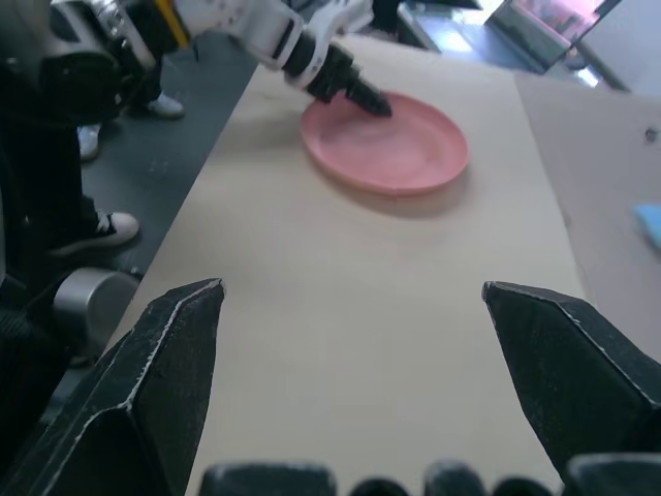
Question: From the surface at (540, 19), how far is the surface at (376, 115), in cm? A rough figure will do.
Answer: 73 cm

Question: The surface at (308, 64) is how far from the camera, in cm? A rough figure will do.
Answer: 41 cm

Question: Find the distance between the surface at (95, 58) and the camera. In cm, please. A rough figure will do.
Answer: 30 cm

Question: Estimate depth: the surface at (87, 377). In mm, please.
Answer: 61 mm

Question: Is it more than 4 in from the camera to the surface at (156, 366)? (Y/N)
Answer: N

